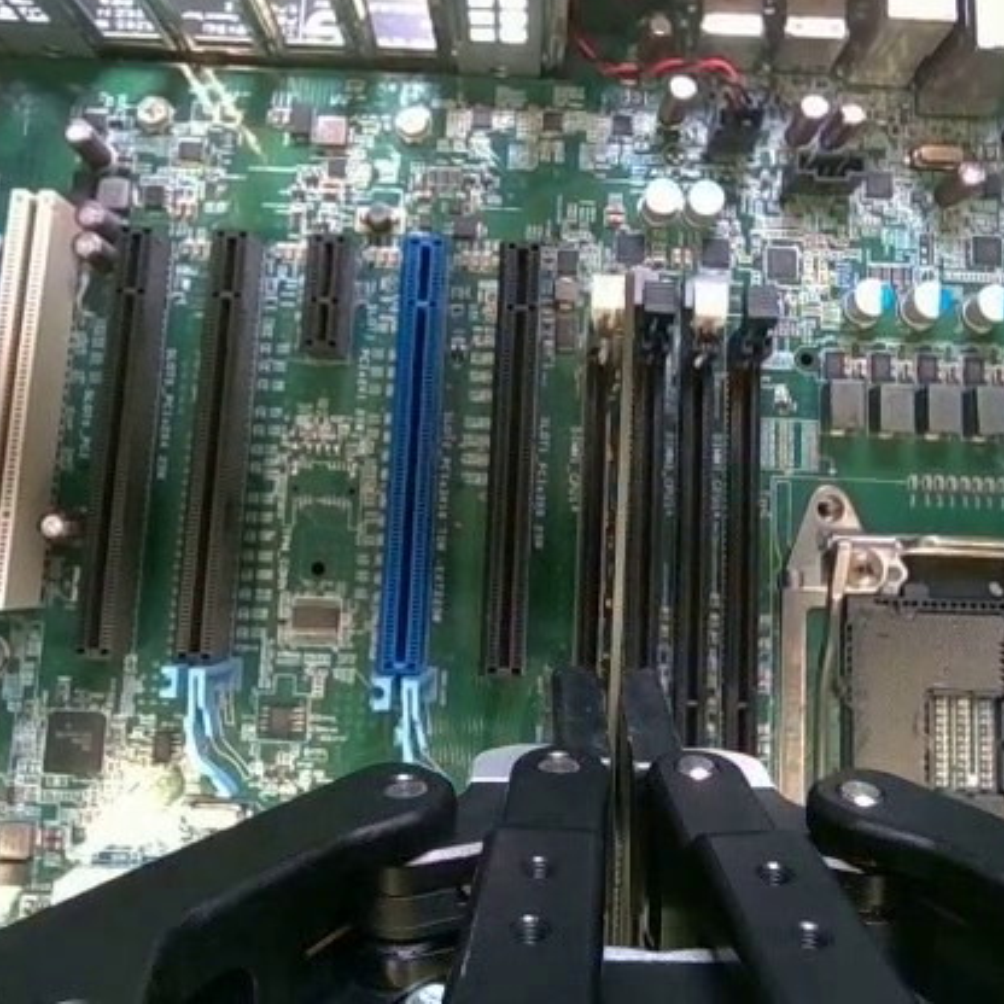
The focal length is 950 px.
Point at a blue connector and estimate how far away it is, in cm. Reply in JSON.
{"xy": [411, 452], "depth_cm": 19.6}
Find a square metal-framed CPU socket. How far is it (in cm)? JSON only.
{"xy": [966, 691], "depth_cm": 19.2}
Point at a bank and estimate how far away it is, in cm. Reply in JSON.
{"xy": [686, 498], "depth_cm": 19.6}
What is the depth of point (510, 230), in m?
0.207
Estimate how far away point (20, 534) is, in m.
0.186
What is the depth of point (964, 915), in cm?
9.2
